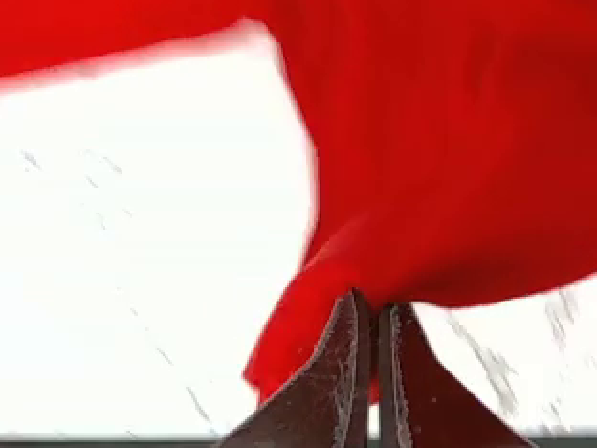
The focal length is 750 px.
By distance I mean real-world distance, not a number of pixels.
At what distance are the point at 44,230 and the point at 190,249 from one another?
3.38 inches

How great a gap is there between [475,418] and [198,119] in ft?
0.777

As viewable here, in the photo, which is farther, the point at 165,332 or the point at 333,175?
the point at 165,332

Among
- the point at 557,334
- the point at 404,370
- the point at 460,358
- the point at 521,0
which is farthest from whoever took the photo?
the point at 460,358

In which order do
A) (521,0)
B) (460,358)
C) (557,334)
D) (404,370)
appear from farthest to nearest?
(460,358)
(557,334)
(521,0)
(404,370)

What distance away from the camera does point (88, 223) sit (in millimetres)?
353

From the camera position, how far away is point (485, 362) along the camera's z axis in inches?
10.53

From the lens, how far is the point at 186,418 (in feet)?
1.160

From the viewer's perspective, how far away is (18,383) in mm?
411

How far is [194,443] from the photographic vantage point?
0.356m

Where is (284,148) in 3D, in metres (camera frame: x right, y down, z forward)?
(-0.005, -0.029, 0.289)

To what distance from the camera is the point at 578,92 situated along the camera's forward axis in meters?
0.216

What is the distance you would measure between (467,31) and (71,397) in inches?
10.77

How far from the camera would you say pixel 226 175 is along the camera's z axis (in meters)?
0.306

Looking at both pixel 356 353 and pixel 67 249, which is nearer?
pixel 356 353

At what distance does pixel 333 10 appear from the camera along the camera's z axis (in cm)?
25.8

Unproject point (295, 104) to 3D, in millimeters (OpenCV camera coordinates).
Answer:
(-1, -44, 278)

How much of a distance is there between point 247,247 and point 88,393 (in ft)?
0.436

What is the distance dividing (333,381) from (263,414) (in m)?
0.013

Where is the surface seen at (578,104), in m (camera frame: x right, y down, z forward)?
(0.084, -0.036, 0.216)

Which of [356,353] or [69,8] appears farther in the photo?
[69,8]

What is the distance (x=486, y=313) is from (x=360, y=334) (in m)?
0.152

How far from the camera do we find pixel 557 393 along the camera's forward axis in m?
0.256
